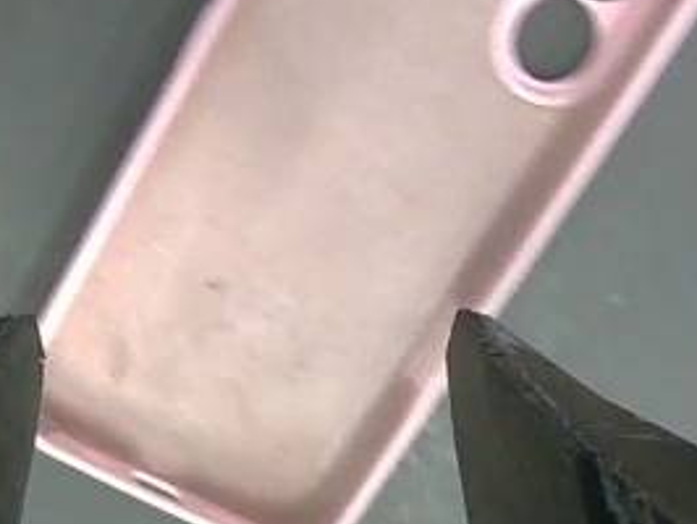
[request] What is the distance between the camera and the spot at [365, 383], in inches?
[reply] ~8.5in
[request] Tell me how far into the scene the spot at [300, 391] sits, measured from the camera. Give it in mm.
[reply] ~214mm
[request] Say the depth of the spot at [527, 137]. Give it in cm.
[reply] ~20.2cm
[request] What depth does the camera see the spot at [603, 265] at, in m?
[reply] ~0.215m
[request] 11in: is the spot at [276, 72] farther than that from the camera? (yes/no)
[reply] No
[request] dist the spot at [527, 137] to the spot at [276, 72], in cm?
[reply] ~5.1cm
